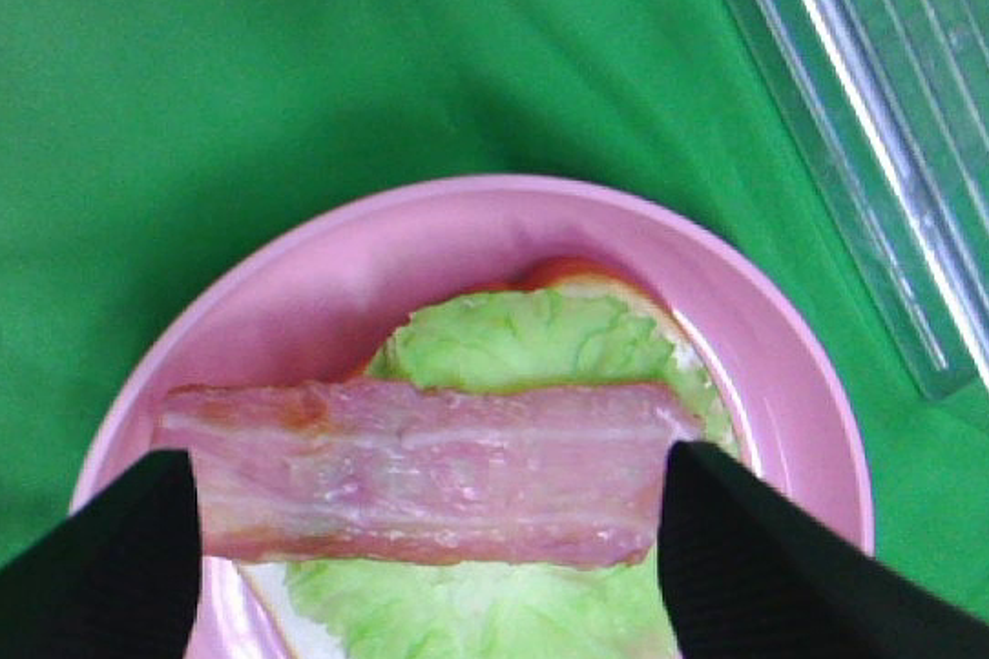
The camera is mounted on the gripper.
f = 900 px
### The lettuce at [486, 650] is on the left or the right of the end effector?
Should be right.

### The plate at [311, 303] is on the left or the right of the end effector?
Should be left.

### I want to point straight at the lettuce at [486, 650]. In my camera view, up or down?
Direction: down.

### Along the approach direction, how far is the lettuce at [486, 650] past the fingertips? I need it in cm.
Approximately 8.3 cm.

